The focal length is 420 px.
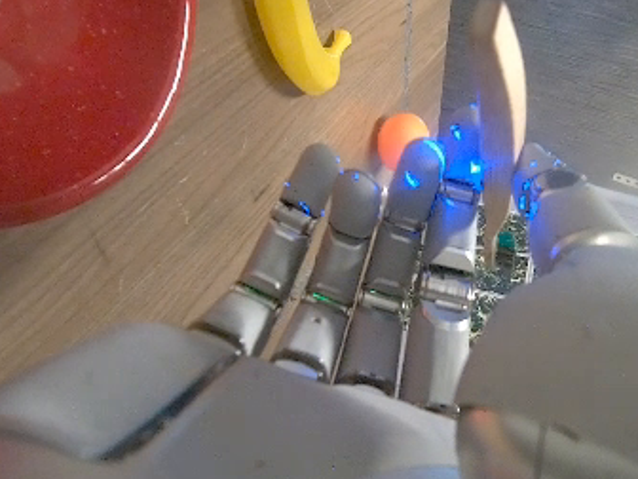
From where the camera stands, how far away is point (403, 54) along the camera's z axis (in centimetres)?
60.8

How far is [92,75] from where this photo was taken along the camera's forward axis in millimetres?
218

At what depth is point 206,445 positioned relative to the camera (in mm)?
64

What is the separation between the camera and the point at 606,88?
1.638 meters

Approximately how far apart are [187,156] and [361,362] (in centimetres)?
23.7

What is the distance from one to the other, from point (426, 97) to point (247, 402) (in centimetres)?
76.2

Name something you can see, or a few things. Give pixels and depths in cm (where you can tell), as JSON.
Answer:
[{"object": "orange", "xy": [403, 130]}, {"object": "banana", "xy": [285, 4], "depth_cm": 31.7}]

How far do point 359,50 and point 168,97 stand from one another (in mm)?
325

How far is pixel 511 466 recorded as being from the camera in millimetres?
44

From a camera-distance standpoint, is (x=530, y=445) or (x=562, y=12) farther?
(x=562, y=12)

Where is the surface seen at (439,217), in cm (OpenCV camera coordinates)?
(3.5, -0.6, 12.1)

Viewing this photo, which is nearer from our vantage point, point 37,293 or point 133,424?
point 133,424

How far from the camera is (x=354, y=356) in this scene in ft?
0.359

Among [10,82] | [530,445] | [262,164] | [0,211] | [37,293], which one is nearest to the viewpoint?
[530,445]

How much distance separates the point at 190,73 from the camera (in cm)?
30.1

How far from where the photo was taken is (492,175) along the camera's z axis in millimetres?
114

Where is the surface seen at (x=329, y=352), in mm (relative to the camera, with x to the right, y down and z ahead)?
(3, 27, 113)

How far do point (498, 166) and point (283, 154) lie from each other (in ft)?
1.020
